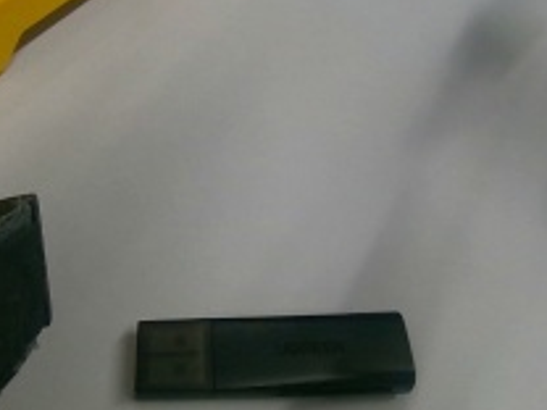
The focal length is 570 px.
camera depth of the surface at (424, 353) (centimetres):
14.6
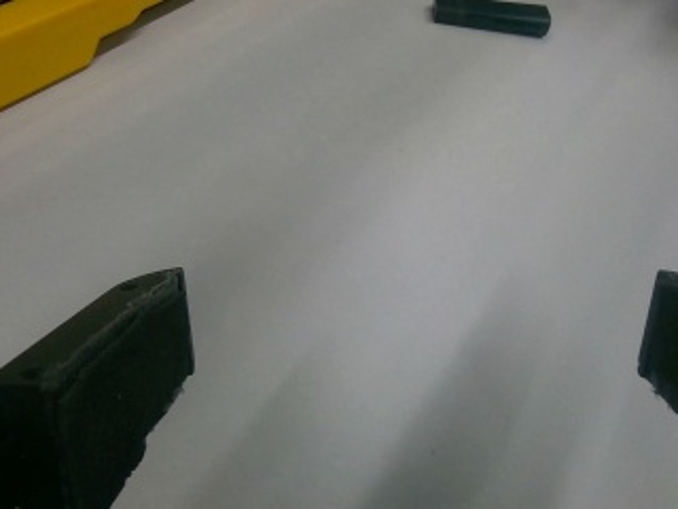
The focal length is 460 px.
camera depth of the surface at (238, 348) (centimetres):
14.0
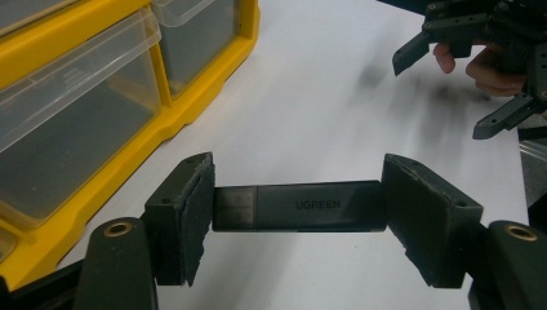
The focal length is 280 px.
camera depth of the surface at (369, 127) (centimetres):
28.0
